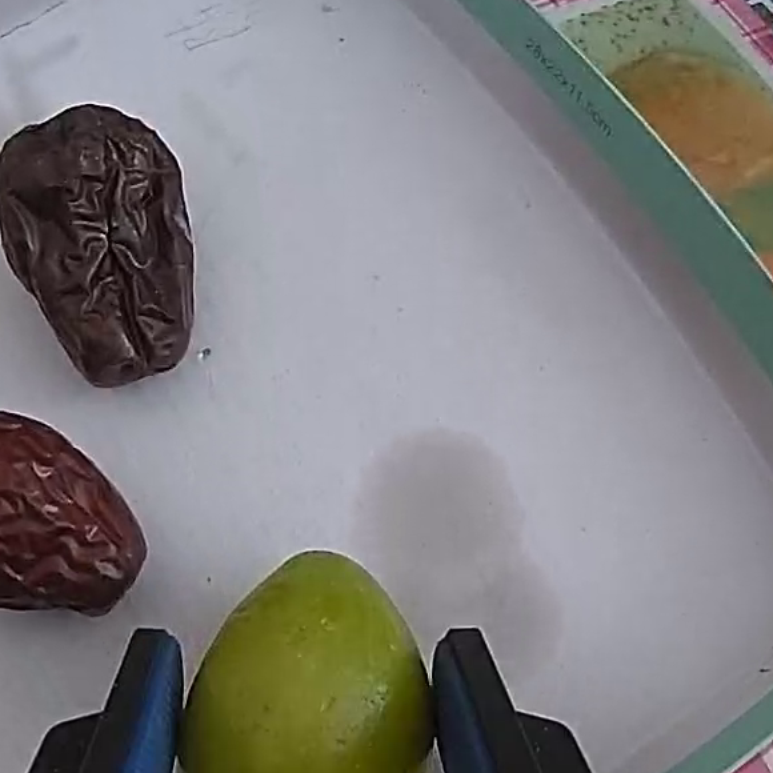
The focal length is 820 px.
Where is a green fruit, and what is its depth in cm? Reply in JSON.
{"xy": [305, 715], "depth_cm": 10.6}
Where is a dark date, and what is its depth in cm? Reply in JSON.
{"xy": [91, 215], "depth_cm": 14.0}
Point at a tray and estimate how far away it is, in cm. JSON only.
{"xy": [491, 360], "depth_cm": 15.4}
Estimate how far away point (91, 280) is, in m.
0.142
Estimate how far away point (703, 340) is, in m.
0.147
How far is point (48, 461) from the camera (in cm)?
13.2
